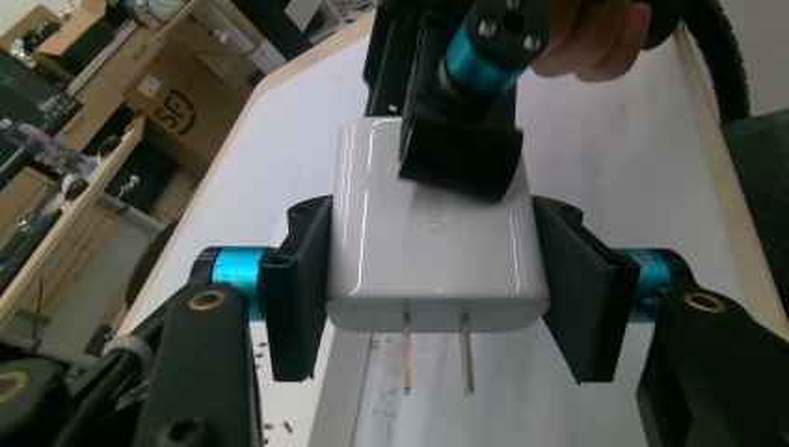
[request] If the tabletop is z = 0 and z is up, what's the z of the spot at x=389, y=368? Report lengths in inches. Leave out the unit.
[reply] 0.0
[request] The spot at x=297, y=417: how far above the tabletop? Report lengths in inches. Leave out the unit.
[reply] 1.2
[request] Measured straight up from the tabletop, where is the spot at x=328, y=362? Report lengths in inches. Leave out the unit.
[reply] 1.2
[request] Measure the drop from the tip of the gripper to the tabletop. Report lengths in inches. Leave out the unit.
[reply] 3.6
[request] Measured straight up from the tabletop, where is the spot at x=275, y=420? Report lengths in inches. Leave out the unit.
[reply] 1.2
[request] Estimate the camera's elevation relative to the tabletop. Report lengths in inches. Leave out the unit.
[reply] 6.8
